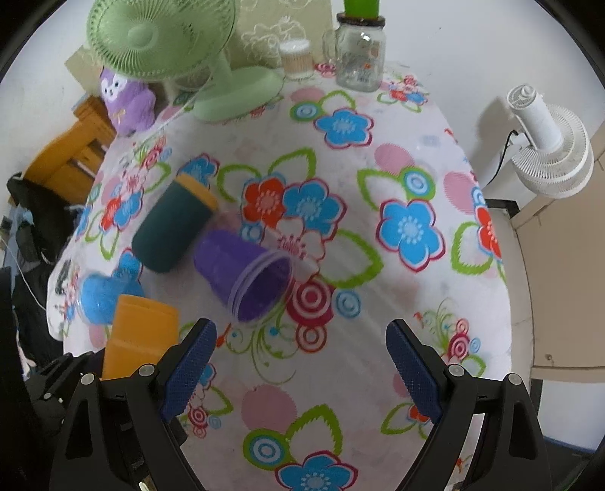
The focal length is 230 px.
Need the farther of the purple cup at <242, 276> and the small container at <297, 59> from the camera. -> The small container
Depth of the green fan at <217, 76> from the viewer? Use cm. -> Approximately 29.2 centimetres
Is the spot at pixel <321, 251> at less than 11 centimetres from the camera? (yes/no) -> No
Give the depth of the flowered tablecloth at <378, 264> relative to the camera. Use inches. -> Approximately 8.9 inches
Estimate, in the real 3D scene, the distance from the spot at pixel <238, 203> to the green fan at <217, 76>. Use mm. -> Approximately 261 millimetres
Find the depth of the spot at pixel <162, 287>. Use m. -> Approximately 0.251 metres
